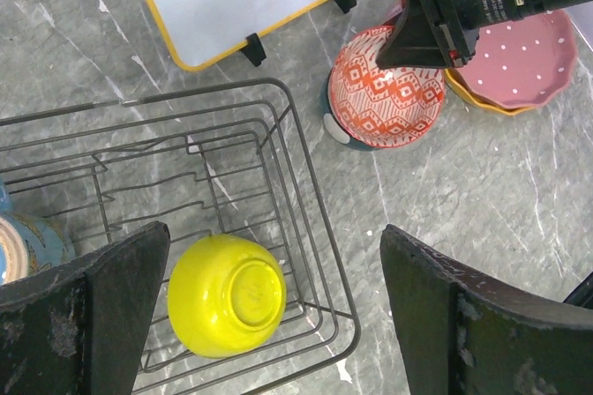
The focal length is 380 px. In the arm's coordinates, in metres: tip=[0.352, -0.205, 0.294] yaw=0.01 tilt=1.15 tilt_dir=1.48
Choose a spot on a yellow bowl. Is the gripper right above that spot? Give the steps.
Yellow bowl: at (225, 289)
Going straight down, the gripper lands at: (234, 258)
Offset right in the picture ≈ -0.007 m
Offset up in the picture ≈ -0.026 m
Picture right, in the arm's axes = (cos(yaw), sin(yaw)) = (cos(0.01), sin(0.01)) = (1.000, 0.010)
Picture up, in the arm's axes = (-sin(yaw), cos(yaw)) = (-0.010, 1.000)
Move = offset right · picture right + offset up · picture up = -0.007 · (1.000, 0.010) + (-0.026) · (-0.010, 1.000) = (-0.007, -0.026) m
New position = tip + move = (0.352, -0.205) + (-0.007, -0.026) = (0.345, -0.231) m
Length of the move = √((-0.007)² + (-0.026)²) = 0.027 m
Lined up (within 0.02 m)? 0.027 ≥ 0.02, so no
